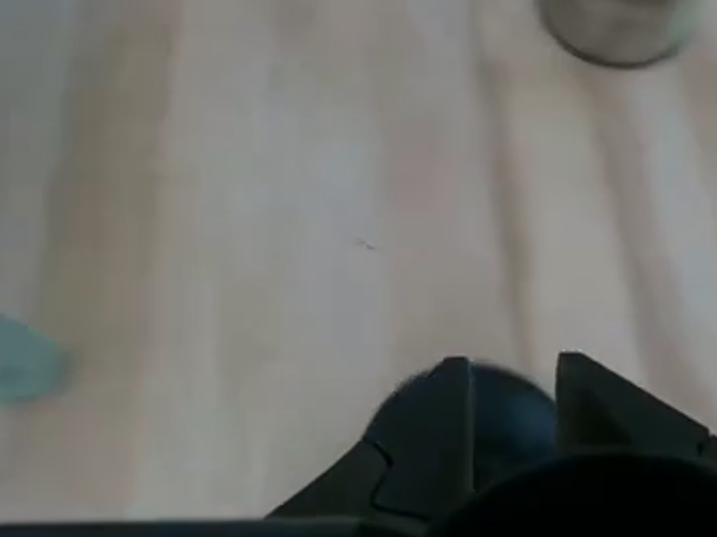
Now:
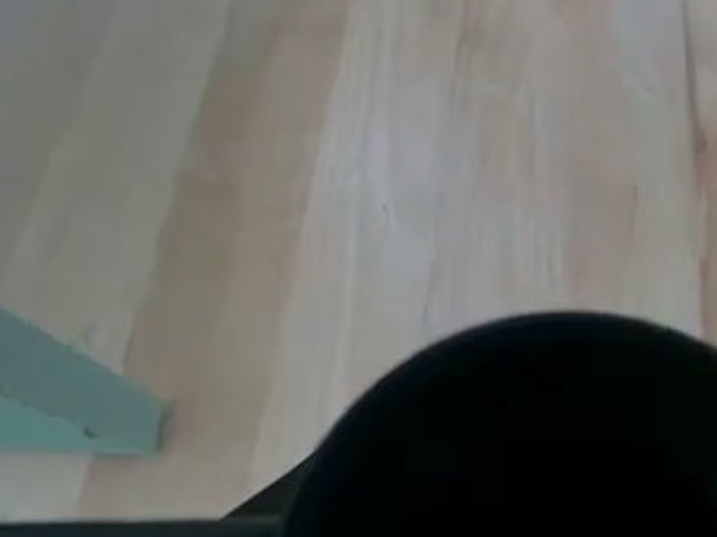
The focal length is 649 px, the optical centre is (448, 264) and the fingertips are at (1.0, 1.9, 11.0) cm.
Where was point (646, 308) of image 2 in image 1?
[451, 212]
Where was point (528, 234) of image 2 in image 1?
[349, 167]
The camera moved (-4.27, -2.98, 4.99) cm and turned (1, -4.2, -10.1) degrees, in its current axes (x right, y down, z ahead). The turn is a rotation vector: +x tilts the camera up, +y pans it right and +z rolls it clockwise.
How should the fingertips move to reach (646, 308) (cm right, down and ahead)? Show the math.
Same point in image 1: (451, 212)
Lens distortion: small
Without the rotation = (451, 212) rotated by (-1, 4.2, 10.1) degrees = (507, 229)
Parallax in x = 507 - 646 = -139 px
Pixels from centre = 507 - 448 = 59 px
Depth = (focal length * move right - pixels from centre * move ahead) / parallax = (649 * (-4.27) - 59 * 4.99) / (-139) = (-2771.23 - 294.41) / (-139) = -3065.64 / (-139) = 22.1 cm
Right of the camera = (x - centre x) * depth / focal length = (646 - 448) * 22.1 / 649 = 6.7 cm
Down from the camera = (y - centre y) * depth / focal length = (308 - 264) * 22.1 / 649 = 1.5 cm
Offset = (right, down, depth) - fingertips = (6.7, 1.5, 22.1) - (1.0, 1.9, 11.0) = (5.7, -0.4, 11.1) cm
Between the fingers? no
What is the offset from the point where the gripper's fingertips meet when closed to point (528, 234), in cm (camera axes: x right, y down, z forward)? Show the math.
Same point in image 1: (349, 167)
Lens distortion: small
Without the rotation = (349, 167) rotated by (-1, 4.2, 10.1) degrees = (414, 168)
Parallax in x = 414 - 528 = -114 px
Pixels from centre = 414 - 448 = -34 px
Depth = (focal length * move right - pixels from centre * move ahead) / parallax = (649 * (-4.27) - (-34) * 4.99) / (-114) = (-2771.23 - (-169.66)) / (-114) = -2601.57 / (-114) = 22.8 cm
Right of the camera = (x - centre x) * depth / focal length = (528 - 448) * 22.8 / 649 = 2.8 cm
Down from the camera = (y - centre y) * depth / focal length = (234 - 264) * 22.8 / 649 = -1.1 cm
Offset = (right, down, depth) - fingertips = (2.8, -1.1, 22.8) - (1.0, 1.9, 11.0) = (1.8, -3.0, 11.8) cm
Between the fingers? no
